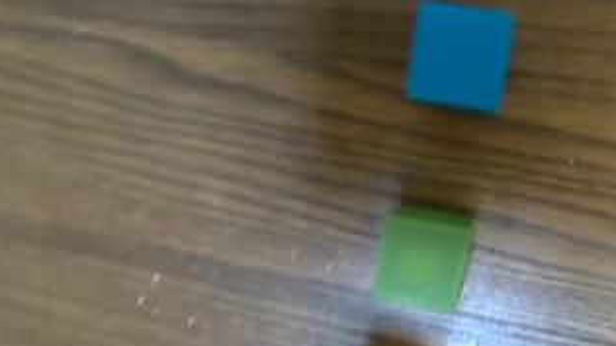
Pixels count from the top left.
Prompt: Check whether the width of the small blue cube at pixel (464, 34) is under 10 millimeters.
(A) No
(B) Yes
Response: (A) No

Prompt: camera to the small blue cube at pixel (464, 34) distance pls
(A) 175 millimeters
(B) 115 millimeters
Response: (A) 175 millimeters

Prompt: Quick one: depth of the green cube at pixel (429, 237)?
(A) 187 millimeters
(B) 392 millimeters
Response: (A) 187 millimeters

